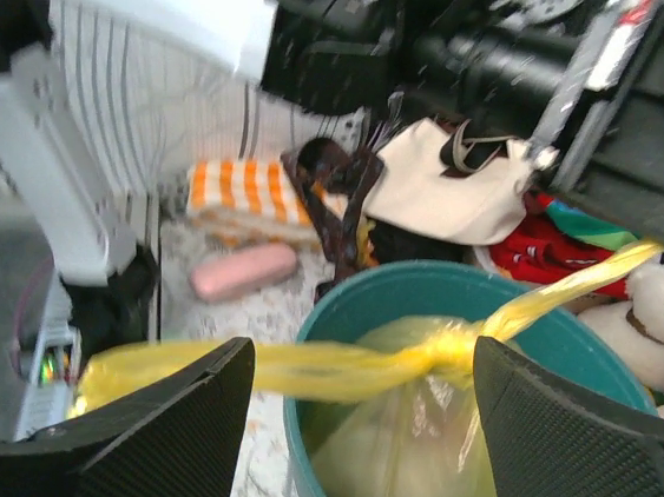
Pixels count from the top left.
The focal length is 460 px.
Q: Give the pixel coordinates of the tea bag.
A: Tea bag not visible.
Q: So how far away from us is the bag seen at (420, 471) in this picture in centimeters? A rough figure will do.
A: 24 cm.
Q: At which pixel can you see a pink case, and how far away, in centimeters?
A: (243, 271), 66 cm
Q: At which pixel can you see a knot, and how far away, in centimeters?
A: (455, 348), 24 cm
